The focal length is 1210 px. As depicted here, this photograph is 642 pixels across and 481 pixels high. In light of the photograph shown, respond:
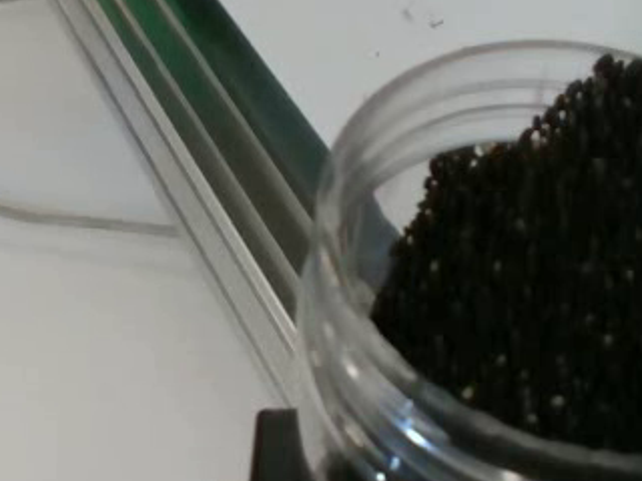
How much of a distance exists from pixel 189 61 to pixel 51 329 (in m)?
0.204

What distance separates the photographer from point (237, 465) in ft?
2.187

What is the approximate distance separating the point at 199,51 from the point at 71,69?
12.1 centimetres

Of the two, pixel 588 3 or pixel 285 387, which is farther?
pixel 285 387

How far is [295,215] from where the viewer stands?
0.701m

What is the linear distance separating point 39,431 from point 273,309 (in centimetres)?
14.5

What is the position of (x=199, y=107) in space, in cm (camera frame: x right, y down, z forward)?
(-7.6, -8.4, 75.7)

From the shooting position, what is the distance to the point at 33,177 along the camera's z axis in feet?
2.588

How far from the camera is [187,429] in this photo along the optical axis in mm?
679

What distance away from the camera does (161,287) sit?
0.748 m

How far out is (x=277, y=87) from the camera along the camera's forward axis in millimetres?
837

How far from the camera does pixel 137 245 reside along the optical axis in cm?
76.9

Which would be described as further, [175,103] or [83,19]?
[83,19]

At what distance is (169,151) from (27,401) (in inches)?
7.17

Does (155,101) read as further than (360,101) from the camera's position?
Yes

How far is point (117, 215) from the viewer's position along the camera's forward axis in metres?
0.779

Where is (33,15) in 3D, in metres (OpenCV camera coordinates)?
(-0.217, -0.171, 0.909)
